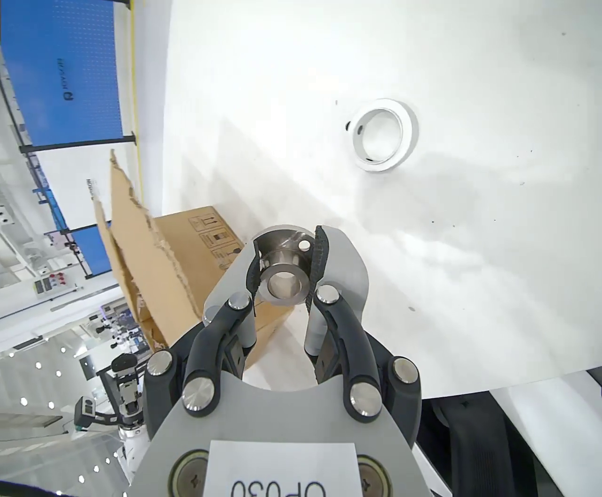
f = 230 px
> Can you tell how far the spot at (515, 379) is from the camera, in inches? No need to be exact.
6
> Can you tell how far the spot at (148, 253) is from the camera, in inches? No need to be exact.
8
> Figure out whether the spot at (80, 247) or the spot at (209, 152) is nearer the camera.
spot at (209, 152)
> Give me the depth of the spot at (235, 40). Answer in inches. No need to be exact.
10
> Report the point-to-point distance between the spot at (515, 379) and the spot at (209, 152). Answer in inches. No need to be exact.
17
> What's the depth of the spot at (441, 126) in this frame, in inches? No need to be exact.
5
